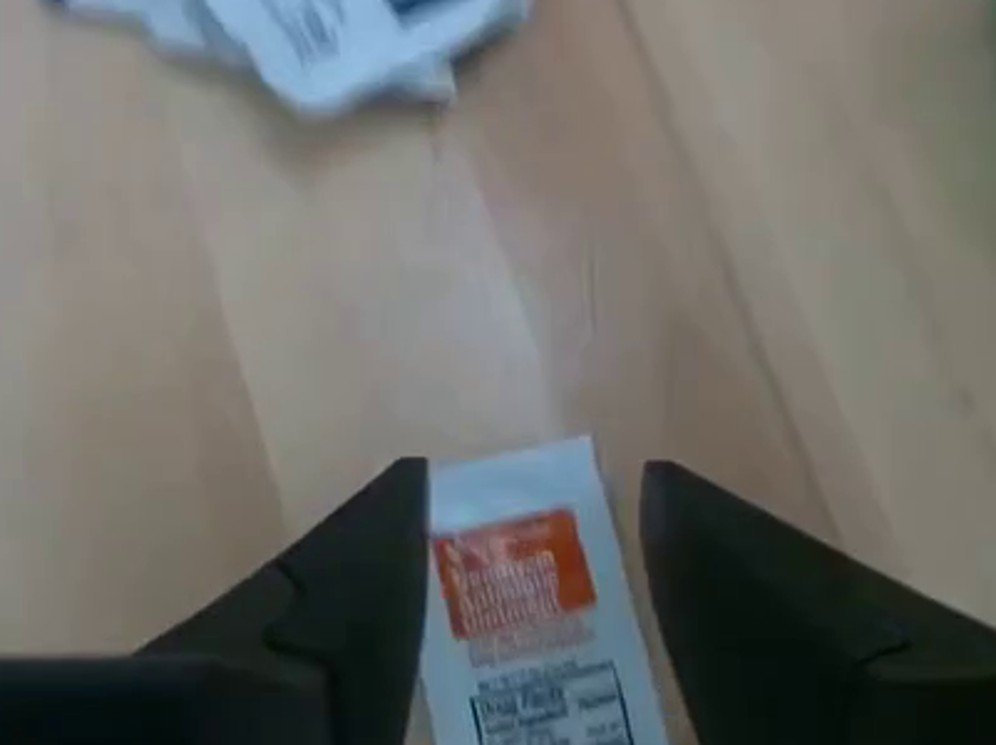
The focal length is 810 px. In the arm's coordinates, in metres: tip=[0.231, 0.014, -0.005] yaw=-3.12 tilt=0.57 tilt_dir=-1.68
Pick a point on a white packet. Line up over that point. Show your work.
White packet: pixel (535, 656)
Going straight down, the gripper lands at: (524, 488)
Gap right in the picture ≈ 0.001 m
Gap up in the picture ≈ -0.024 m
Picture right, in the arm's axes = (cos(yaw), sin(yaw)) = (cos(-3.12), sin(-3.12)) = (-1.000, -0.022)
Picture up, in the arm's axes = (-sin(yaw), cos(yaw)) = (0.022, -1.000)
Move = gap right × picture right + gap up × picture up = 0.001 × (-1.000, -0.022) + (-0.024) × (0.022, -1.000) = (-0.002, 0.024) m
Goal = tip + move = (0.231, 0.014) + (-0.002, 0.024) = (0.229, 0.038) m
Distance to move = √((-0.002)² + 0.024²) = 0.024 m
Lined up before moving (within 0.02 m)? 0.024 ≥ 0.02, so no
